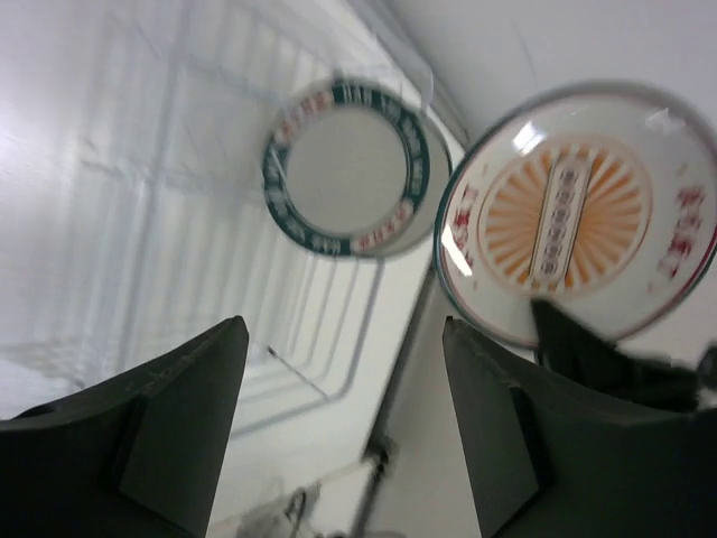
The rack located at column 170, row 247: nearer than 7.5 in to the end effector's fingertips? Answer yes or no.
No
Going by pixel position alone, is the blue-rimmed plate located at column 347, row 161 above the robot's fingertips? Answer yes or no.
Yes
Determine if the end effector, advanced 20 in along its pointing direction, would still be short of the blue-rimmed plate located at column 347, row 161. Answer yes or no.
No
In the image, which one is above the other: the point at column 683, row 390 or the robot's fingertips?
The robot's fingertips
